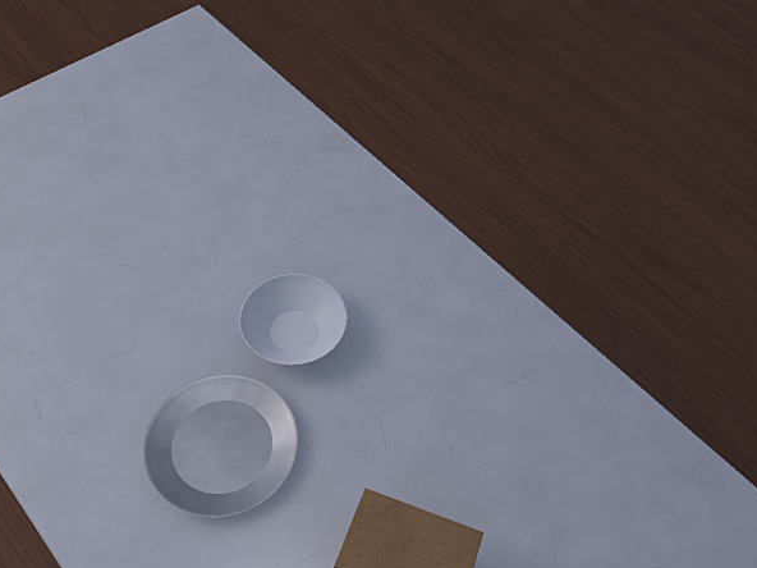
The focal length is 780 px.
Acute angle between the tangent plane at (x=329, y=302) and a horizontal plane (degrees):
46°
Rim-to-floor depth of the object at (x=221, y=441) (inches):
0.3 inches
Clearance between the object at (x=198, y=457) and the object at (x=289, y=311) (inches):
1.0 inches
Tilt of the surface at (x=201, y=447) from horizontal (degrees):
0°
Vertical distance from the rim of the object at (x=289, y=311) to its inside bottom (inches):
1.1 inches
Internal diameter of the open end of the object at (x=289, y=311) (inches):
4.4 inches
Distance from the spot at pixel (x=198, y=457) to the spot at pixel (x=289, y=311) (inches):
7.5 inches
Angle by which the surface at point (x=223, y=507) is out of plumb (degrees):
70°
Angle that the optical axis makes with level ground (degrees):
55°
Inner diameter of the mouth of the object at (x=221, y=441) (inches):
5.9 inches
